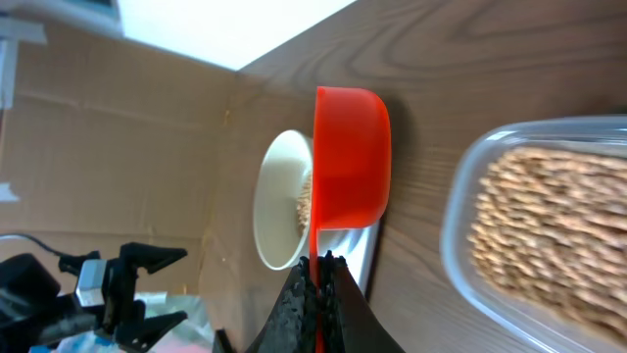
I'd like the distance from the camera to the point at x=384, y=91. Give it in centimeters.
About 39.8 cm
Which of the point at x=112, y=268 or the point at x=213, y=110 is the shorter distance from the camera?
The point at x=112, y=268
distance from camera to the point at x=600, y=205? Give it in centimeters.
About 16.9 cm
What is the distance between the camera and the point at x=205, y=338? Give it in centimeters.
About 119.2 cm
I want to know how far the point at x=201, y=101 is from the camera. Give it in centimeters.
About 105.4 cm
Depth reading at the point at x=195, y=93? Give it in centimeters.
About 104.2 cm
